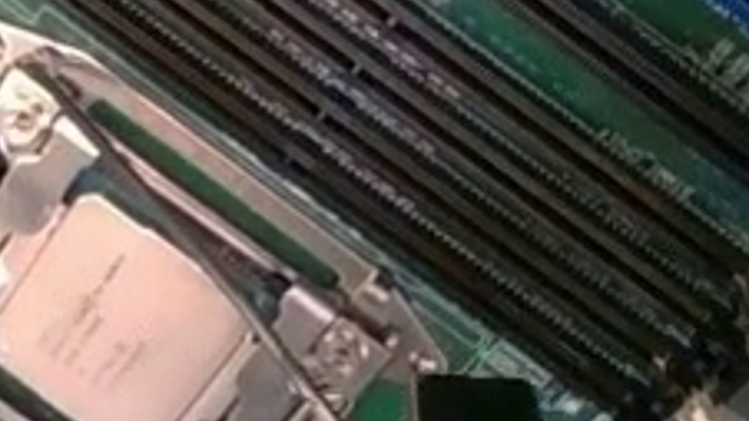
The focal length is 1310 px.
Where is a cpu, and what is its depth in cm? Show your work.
Pixel: (114, 319)
Endpoints: (34, 266), (205, 397)
Span in pixels = sqrt((205 - 34)^2 + (397 - 266)^2) = 215 px
True span: about 3.8 cm
Depth = focal length * true span / span in pixels = 1310 * 3.8 / 215 = 23.2 cm
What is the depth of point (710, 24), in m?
0.204
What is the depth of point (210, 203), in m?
0.227
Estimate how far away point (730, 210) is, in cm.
21.3
